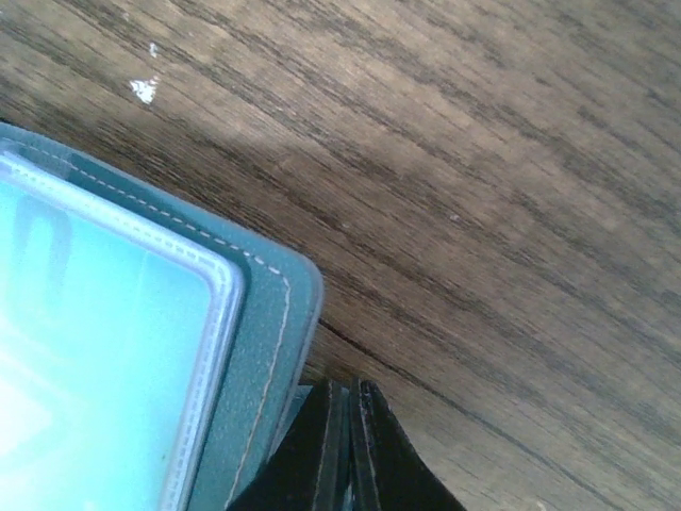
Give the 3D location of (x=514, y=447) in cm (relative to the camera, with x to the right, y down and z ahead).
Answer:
(4.3, 4.7, 10.0)

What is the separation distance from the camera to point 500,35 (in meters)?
0.080

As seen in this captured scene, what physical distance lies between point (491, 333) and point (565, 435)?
0.033 m

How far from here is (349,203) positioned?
8.8 cm

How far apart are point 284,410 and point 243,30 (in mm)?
79

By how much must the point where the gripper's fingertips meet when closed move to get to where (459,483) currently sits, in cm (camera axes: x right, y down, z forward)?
(2.8, 2.2, 0.7)

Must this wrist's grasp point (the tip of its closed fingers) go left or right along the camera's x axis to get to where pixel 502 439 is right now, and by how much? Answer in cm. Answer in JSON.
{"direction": "right", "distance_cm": 3.8}

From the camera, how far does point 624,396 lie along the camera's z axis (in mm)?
96

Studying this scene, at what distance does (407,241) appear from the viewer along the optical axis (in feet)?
0.292

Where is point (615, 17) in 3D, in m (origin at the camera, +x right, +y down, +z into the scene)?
(0.053, -0.045, 0.078)

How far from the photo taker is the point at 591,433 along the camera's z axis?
9.8 cm

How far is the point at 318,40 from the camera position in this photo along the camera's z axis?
8.1 centimetres

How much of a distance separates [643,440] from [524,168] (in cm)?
7.2

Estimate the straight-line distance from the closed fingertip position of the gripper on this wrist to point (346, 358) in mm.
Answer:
11

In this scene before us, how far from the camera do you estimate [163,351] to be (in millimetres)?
86

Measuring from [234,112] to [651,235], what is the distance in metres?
0.091

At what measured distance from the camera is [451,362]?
95 millimetres

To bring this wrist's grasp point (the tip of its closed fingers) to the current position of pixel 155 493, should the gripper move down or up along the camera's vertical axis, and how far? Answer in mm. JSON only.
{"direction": "down", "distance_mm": 17}

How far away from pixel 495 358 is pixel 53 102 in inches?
4.32

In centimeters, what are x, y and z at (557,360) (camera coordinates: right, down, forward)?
(5.0, 2.4, 9.4)

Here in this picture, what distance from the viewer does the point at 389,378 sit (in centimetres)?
9.6

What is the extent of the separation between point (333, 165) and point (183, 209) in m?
0.032
